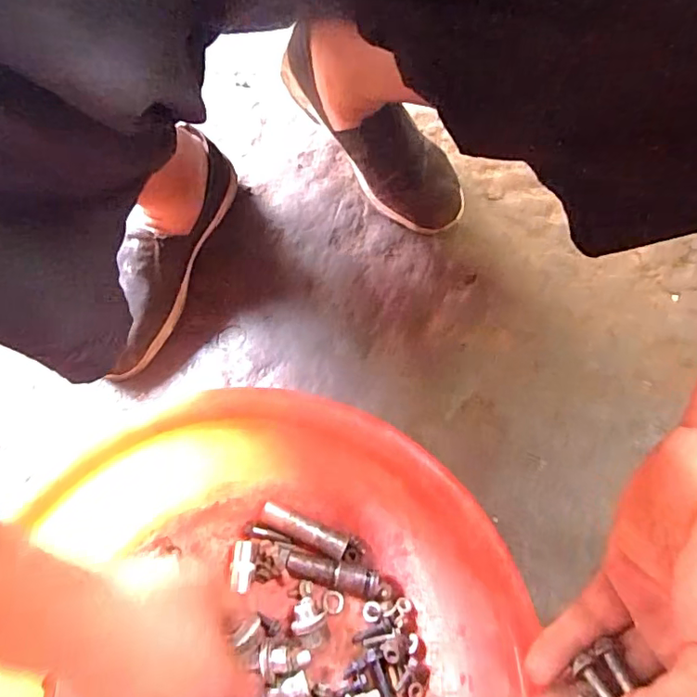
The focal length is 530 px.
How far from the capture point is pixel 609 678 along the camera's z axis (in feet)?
0.77

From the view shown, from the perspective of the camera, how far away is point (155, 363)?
542 mm

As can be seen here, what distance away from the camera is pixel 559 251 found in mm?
616

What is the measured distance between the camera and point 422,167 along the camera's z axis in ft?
2.00

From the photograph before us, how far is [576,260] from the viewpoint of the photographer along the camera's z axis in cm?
60.7

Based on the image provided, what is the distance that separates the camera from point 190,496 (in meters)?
0.45

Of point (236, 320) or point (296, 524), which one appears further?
point (236, 320)

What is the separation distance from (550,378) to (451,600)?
0.25 m

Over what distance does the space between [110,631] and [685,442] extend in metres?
0.28

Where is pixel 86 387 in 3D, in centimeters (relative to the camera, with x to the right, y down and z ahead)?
(-26.9, 4.0, 53.1)

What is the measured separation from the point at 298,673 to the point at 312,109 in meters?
0.56

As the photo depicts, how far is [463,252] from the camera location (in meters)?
0.61

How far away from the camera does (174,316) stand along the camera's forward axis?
561mm

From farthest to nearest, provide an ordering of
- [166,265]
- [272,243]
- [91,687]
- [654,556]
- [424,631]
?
[272,243] > [166,265] > [424,631] > [91,687] > [654,556]

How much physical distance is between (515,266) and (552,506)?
0.26m

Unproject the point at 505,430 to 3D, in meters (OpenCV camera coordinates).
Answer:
(0.148, 0.078, 0.517)

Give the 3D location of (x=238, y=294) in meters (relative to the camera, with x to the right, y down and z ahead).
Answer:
(-0.121, -0.060, 0.582)

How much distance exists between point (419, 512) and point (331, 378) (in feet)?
0.58

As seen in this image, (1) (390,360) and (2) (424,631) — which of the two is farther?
(1) (390,360)

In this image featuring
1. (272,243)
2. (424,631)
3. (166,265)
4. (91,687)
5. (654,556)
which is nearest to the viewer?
(654,556)

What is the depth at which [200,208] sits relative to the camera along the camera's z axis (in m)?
0.54

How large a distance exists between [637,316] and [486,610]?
1.191 feet
